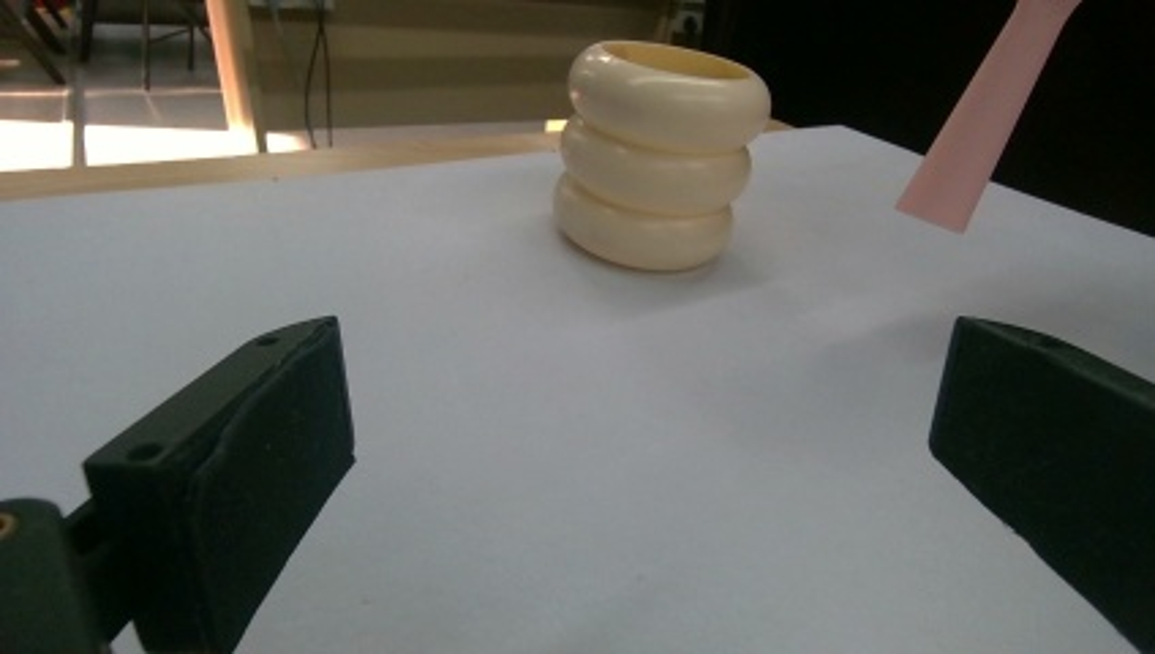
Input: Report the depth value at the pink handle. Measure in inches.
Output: approximately 9.4 in
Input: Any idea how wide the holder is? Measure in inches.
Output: approximately 3.8 in
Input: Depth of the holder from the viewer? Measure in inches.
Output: approximately 11.0 in
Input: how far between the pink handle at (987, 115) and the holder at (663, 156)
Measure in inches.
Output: approximately 5.2 in
